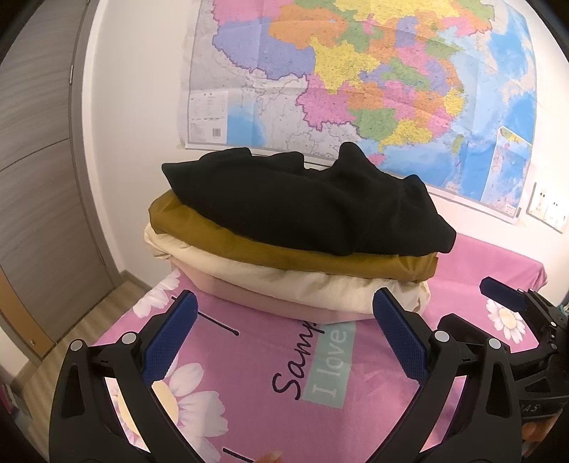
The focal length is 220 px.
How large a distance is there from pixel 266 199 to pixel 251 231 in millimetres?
41

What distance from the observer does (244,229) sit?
25.5 cm

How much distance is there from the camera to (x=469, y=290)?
34.6cm

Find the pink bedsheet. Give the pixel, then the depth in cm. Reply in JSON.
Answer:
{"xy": [356, 410], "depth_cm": 16.6}

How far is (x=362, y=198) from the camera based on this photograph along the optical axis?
217mm

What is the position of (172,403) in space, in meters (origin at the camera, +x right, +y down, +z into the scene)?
(-0.116, 0.176, 0.152)

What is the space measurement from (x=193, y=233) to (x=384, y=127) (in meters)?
0.386

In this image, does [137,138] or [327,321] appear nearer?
[327,321]

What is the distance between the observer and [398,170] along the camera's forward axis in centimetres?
39.4

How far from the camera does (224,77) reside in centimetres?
41.2

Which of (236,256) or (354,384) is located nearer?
(354,384)

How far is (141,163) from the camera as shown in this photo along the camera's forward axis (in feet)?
2.087

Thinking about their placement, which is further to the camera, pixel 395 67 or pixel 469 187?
pixel 469 187

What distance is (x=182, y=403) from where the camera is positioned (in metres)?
0.157

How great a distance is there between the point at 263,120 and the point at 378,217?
0.353m

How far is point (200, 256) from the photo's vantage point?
284 millimetres

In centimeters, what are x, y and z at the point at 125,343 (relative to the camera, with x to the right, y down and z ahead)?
(-5.8, 4.1, 5.7)

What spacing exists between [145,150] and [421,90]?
793mm
